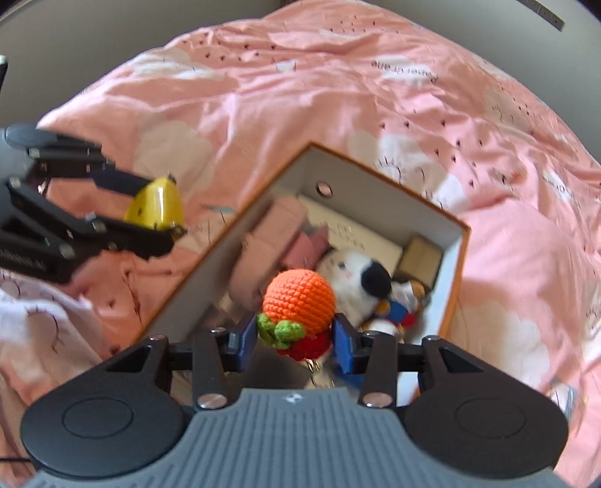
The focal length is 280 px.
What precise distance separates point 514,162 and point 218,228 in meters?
0.637

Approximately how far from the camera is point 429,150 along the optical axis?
0.441m

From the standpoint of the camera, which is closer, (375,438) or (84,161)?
(375,438)

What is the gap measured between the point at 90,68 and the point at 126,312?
1420 mm

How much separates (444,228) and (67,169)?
37.0cm

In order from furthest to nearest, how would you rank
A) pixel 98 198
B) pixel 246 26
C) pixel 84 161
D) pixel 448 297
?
1. pixel 246 26
2. pixel 98 198
3. pixel 448 297
4. pixel 84 161

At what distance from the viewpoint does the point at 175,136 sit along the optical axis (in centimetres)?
35.2

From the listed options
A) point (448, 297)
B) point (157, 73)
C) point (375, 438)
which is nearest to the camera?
point (375, 438)

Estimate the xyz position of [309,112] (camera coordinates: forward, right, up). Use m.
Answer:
(0.408, 0.020, 0.223)

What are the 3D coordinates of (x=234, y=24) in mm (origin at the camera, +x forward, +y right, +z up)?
(573, -174, 632)

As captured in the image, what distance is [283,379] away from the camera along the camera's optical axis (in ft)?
0.853

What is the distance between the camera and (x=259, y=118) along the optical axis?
0.384 m

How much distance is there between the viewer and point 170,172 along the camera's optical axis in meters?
0.342

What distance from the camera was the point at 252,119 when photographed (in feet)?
1.253

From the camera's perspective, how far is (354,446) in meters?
0.040

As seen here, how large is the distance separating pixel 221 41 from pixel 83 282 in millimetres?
617

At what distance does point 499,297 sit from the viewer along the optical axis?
293 millimetres

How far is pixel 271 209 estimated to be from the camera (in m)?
0.296

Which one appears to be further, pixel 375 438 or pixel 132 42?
pixel 132 42

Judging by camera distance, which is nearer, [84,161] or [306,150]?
[84,161]

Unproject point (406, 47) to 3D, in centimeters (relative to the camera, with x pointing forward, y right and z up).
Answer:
(55.7, 29.1, 54.4)

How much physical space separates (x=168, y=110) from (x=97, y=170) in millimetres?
258

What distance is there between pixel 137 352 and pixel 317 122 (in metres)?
0.422
